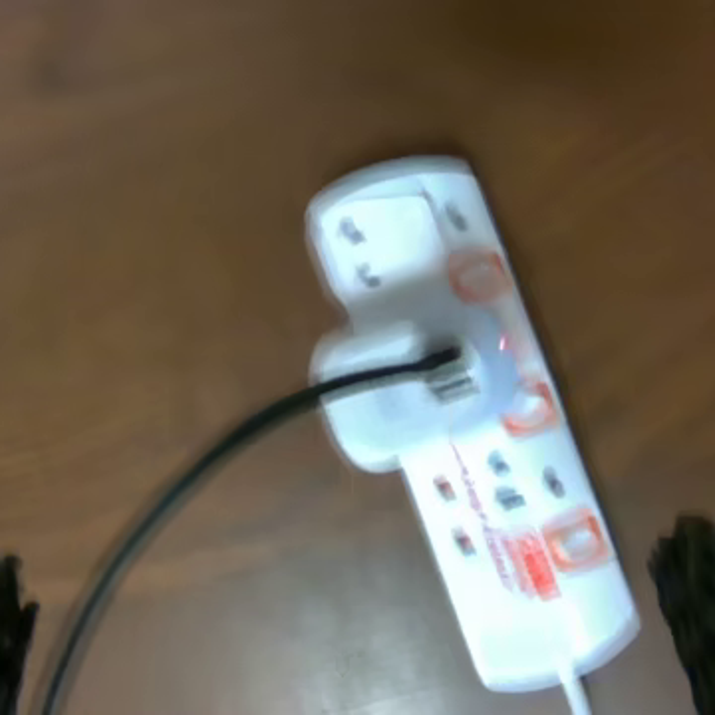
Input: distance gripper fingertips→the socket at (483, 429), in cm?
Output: The fingertips are 14.3 cm from the socket at (483, 429).
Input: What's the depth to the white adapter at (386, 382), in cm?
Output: Around 22.4 cm.
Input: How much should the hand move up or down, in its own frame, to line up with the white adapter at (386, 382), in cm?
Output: For the arm to point straight at the white adapter at (386, 382), its up/down shift in the gripper's own frame is 3.1 cm down.
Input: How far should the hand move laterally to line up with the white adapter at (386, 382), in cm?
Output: 2.4 cm right, approximately.
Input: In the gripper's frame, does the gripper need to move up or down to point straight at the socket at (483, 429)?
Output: In gripper coordinates, pointing straight at the socket at (483, 429) requires the gripper to move down.
